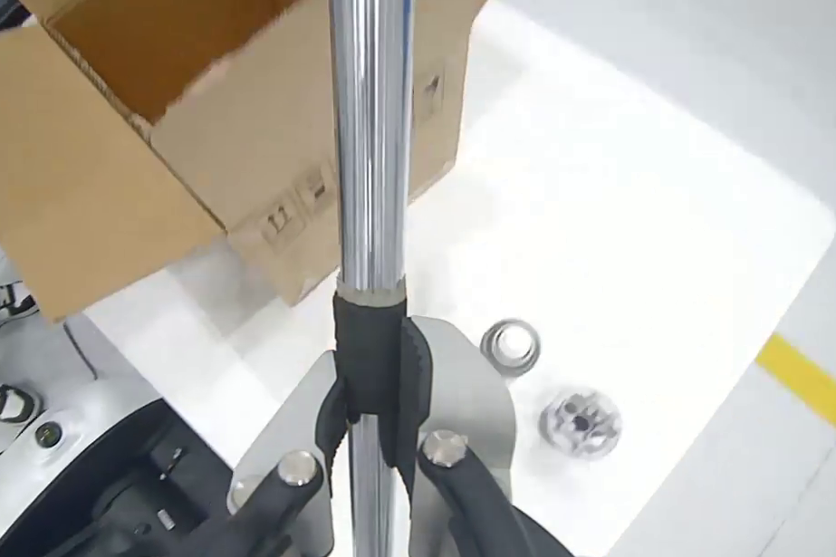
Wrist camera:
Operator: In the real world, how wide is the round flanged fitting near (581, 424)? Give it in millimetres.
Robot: Roughly 58 mm
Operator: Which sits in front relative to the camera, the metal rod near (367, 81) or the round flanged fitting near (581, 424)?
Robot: The metal rod
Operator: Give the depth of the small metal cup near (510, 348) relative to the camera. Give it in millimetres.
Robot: Roughly 321 mm
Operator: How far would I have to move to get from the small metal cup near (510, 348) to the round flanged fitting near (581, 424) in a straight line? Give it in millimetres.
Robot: Roughly 95 mm
